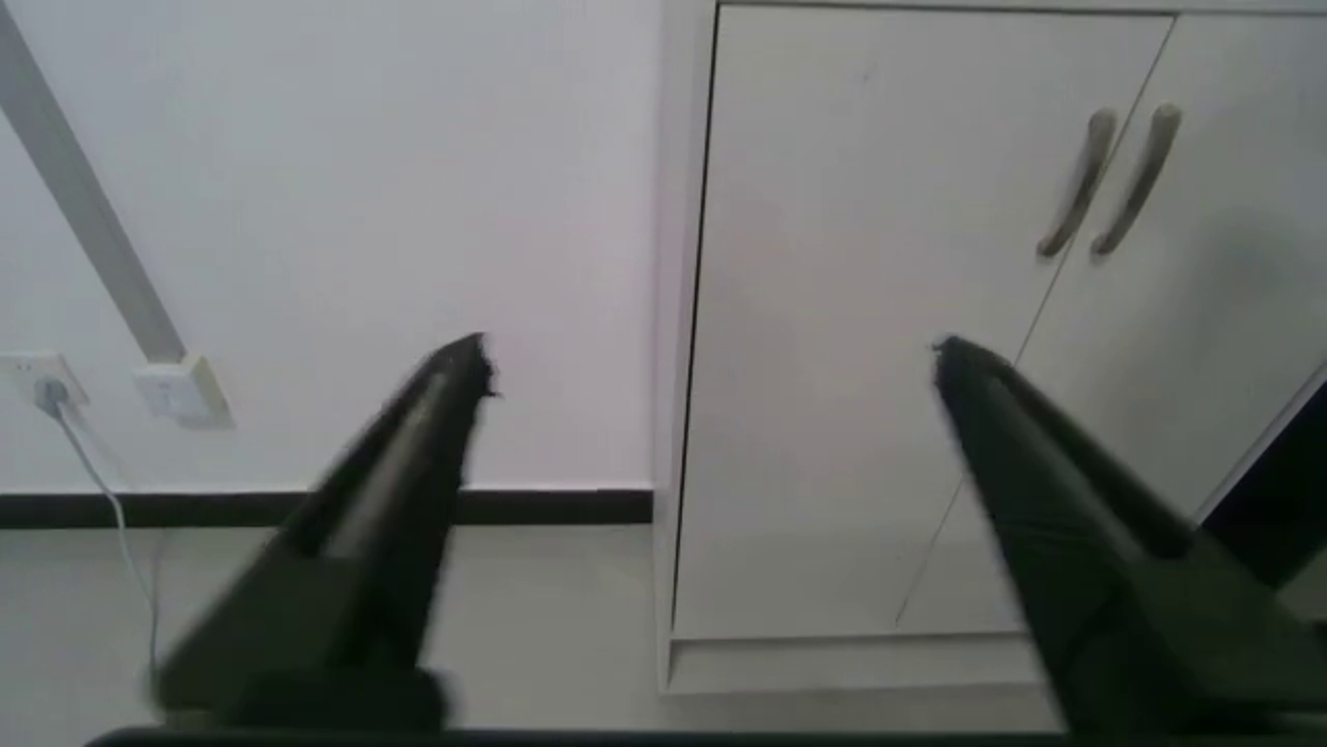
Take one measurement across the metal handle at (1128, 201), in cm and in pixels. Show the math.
True span ≈ 7.7 cm
Endpoints: (1103, 256), (1174, 106)
Span in the image = √((1174 − 1103)² + (256 − 106)²) = 166 px
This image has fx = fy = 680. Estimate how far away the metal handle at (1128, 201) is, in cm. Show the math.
Depth = focal length × true span ÷ span in the image = 680 × 7.7 ÷ 166 = 31.5 cm
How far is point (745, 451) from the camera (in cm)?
43.9
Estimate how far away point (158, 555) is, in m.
0.743
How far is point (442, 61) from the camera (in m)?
0.492
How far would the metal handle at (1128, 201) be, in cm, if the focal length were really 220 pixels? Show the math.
Depth = focal length × true span ÷ span in the image = 220 × 7.7 ÷ 166 = 10.2 cm
